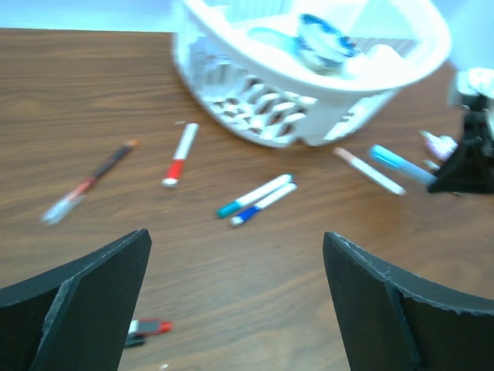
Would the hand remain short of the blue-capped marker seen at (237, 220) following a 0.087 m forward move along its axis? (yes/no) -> Yes
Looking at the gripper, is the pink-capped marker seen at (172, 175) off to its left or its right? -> Left
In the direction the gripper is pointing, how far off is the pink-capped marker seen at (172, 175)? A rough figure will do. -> 0.19 m
